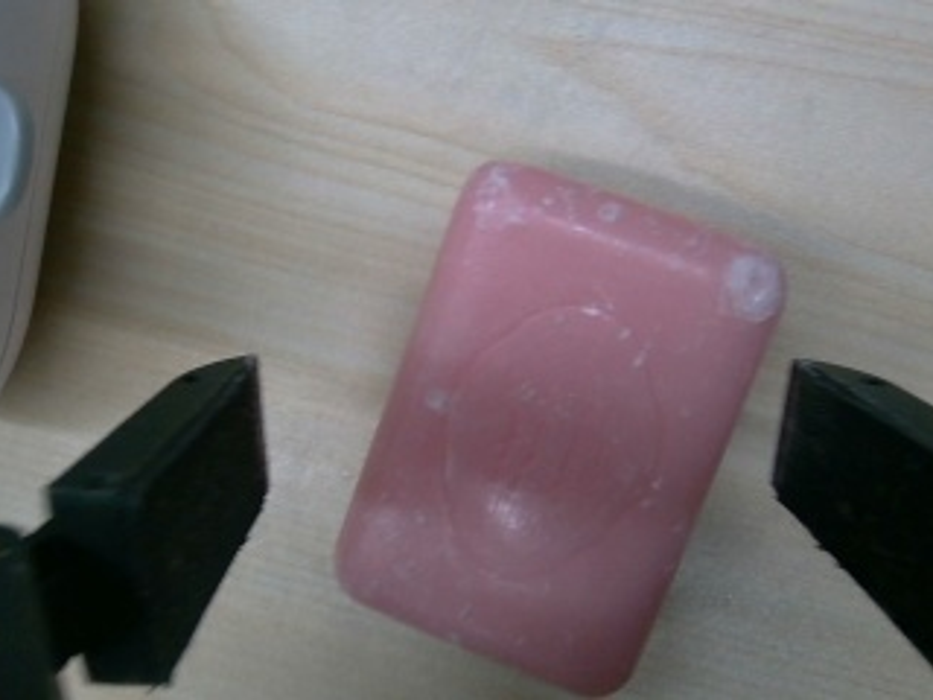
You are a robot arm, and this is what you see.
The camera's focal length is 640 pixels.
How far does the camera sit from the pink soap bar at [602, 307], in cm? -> 9.5 cm
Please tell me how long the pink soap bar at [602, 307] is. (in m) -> 0.075 m
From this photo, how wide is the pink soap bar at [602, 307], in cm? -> 5.1 cm
